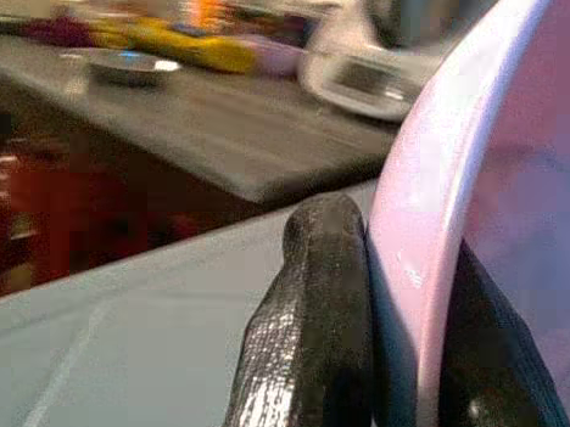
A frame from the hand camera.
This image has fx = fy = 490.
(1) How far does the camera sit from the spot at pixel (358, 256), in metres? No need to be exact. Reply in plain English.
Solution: From where the picture was taken, the spot at pixel (358, 256) is about 0.07 metres away.
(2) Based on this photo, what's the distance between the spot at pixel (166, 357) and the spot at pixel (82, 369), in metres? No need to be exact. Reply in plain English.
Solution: The spot at pixel (82, 369) lies at a distance from the spot at pixel (166, 357) of about 0.04 metres.
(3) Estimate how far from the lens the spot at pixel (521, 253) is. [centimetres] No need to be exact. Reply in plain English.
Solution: The distance between the lens and the spot at pixel (521, 253) is 13 centimetres.
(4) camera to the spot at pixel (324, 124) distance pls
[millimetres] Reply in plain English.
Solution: Seen from the camera, the spot at pixel (324, 124) lies at a depth of 768 millimetres.
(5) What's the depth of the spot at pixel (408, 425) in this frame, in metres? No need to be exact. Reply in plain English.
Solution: The camera sees the spot at pixel (408, 425) at a depth of 0.06 metres.
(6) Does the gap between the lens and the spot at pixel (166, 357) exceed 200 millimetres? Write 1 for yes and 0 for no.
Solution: 1
